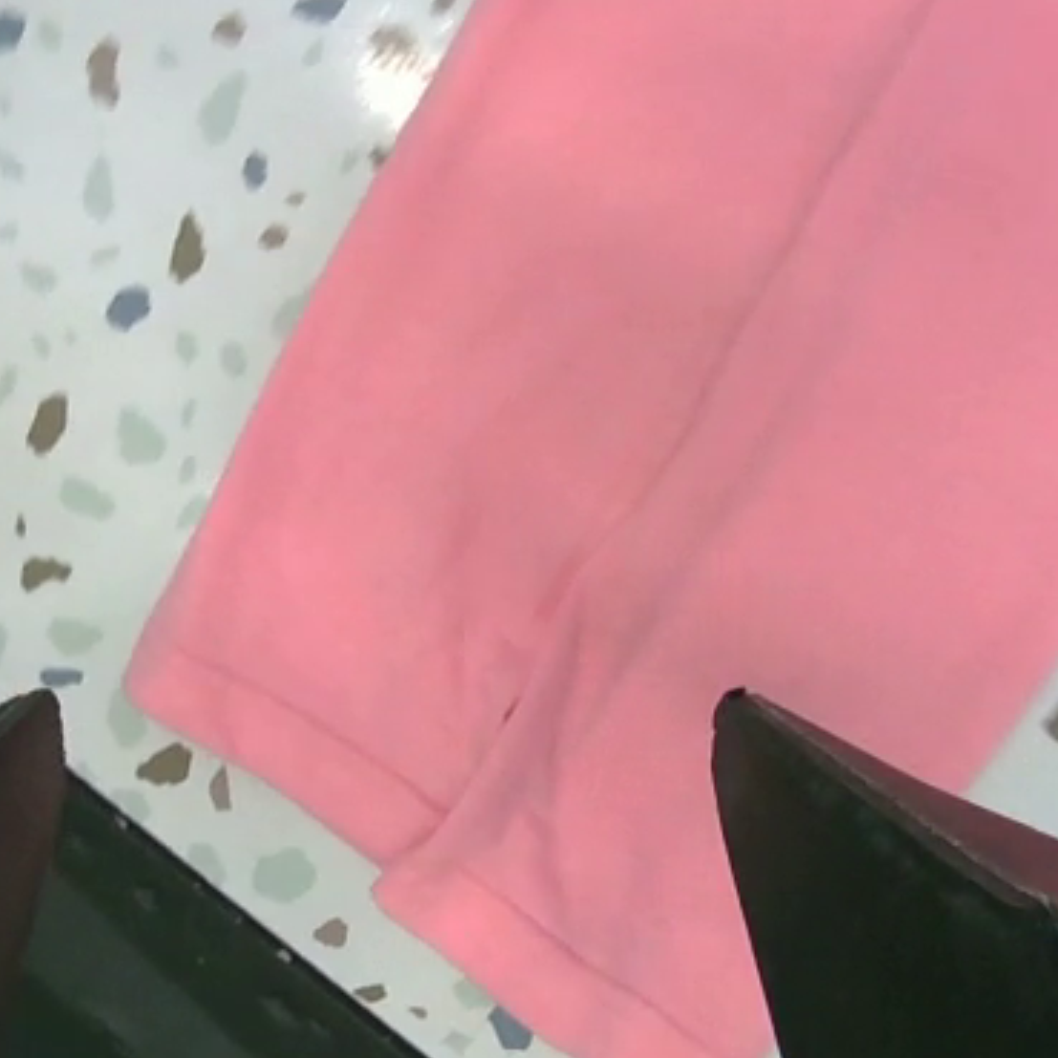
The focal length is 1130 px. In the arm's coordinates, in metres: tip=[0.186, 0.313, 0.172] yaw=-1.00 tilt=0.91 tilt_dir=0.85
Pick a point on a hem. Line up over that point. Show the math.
Hem: pixel (422, 824)
Going straight down, the gripper lands at: (597, 644)
Error right in the image ≈ -0.050 m
Error up in the image ≈ -0.052 m
Image right, in the arm's axes = (cos(yaw), sin(yaw)) = (cos(-1.00), sin(-1.00)) = (0.540, -0.841)
Image up, in the arm's axes = (-sin(yaw), cos(yaw)) = (0.841, 0.540)
Move = error right × image right + error up × image up = -0.050 × (0.540, -0.841) + (-0.052) × (0.841, 0.540) = (-0.071, 0.014) m
Goal = tip + move = (0.186, 0.313) + (-0.071, 0.014) = (0.115, 0.327) m
Length of the move = √((-0.071)² + 0.014²) = 0.072 m
Lined up before the move (within 0.02 m)? 0.072 ≥ 0.02, so no
